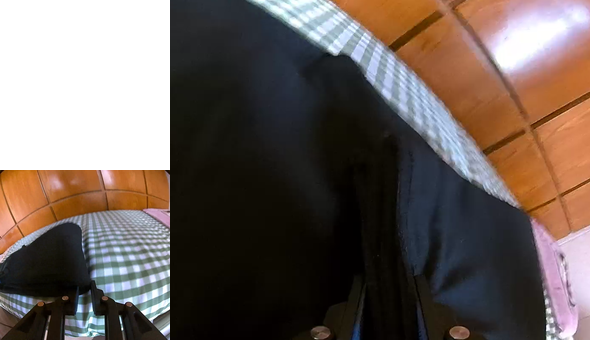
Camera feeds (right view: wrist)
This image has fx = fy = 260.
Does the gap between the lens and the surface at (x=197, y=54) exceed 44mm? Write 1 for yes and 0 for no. 1
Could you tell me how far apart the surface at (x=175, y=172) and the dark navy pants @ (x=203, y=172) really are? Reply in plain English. 13mm or so.
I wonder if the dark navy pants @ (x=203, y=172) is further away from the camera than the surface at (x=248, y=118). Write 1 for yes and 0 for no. 0
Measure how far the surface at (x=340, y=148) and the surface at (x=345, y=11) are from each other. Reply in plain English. Roughly 432mm in a straight line.
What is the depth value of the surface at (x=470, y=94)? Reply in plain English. 588mm.
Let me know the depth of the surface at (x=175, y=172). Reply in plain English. 84mm from the camera.
